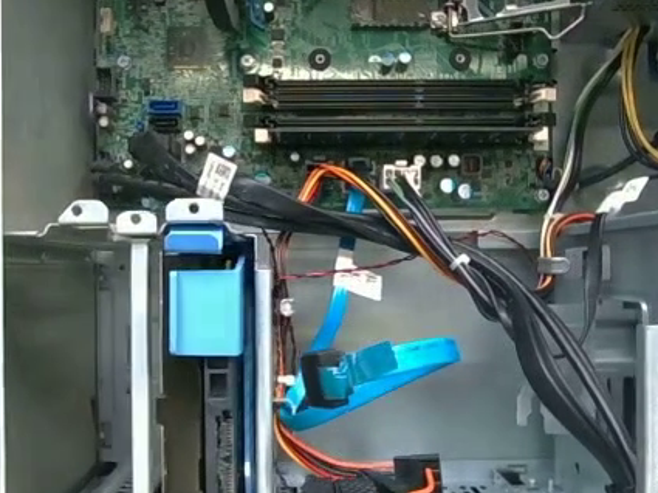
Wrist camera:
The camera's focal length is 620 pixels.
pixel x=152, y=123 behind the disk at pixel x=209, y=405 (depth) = 13.0 cm
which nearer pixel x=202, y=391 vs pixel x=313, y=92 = pixel x=202, y=391
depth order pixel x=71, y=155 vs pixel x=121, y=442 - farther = pixel x=121, y=442
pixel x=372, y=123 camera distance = 32.2 cm
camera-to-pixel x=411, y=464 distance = 20.0 cm
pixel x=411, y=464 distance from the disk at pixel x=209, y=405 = 6.8 cm
